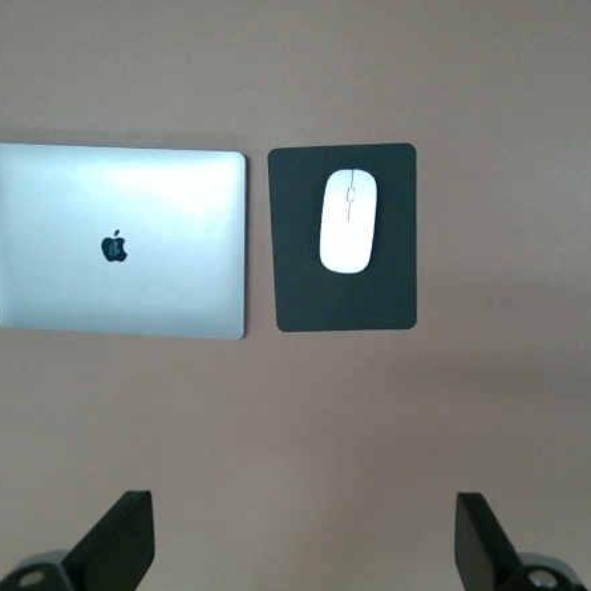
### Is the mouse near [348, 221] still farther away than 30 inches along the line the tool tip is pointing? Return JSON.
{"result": false}

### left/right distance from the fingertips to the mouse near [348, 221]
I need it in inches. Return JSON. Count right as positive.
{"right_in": 0.9}

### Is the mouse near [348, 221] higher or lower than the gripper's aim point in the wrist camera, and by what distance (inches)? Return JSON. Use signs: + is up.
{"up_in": 5.5}

